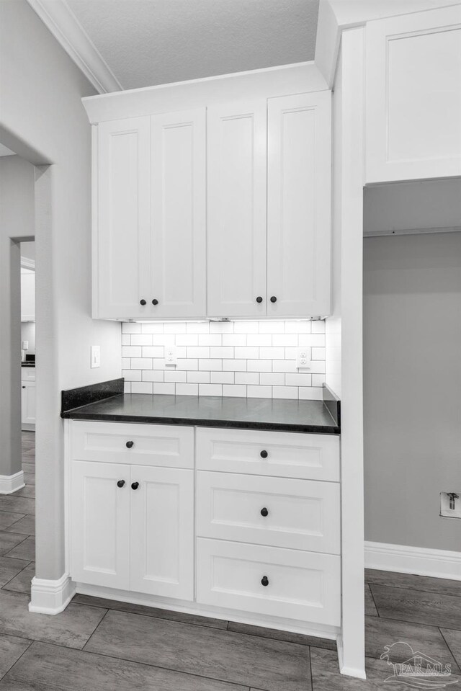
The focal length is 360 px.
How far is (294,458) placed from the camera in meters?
1.60

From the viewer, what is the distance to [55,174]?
1821mm

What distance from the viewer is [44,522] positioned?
185 centimetres

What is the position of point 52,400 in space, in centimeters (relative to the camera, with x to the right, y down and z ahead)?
(-91, 28, 184)

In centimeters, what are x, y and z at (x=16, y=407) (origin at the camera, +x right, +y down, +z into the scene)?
(-196, 57, 331)

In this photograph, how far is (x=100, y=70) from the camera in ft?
6.86

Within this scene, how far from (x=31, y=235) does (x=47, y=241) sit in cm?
157

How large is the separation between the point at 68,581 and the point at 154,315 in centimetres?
147

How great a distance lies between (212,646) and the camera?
1568 mm

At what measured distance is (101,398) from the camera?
2.21 m

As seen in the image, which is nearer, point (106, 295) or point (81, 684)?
point (81, 684)

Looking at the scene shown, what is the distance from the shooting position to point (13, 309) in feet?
10.8

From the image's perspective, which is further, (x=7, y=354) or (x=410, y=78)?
(x=7, y=354)

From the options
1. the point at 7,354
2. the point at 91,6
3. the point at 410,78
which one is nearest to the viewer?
the point at 410,78

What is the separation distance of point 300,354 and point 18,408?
8.84 ft

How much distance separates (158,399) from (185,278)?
78cm

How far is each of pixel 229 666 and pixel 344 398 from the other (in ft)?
3.91

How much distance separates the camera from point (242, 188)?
1.90 meters

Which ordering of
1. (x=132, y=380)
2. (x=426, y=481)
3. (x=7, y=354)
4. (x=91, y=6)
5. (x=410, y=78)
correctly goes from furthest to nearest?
(x=7, y=354) > (x=132, y=380) > (x=426, y=481) > (x=91, y=6) > (x=410, y=78)

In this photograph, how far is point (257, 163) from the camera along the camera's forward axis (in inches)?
73.9

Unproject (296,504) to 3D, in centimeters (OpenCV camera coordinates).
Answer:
(29, 71, 160)

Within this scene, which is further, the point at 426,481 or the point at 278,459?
the point at 426,481

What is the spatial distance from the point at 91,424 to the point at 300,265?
1.34 metres
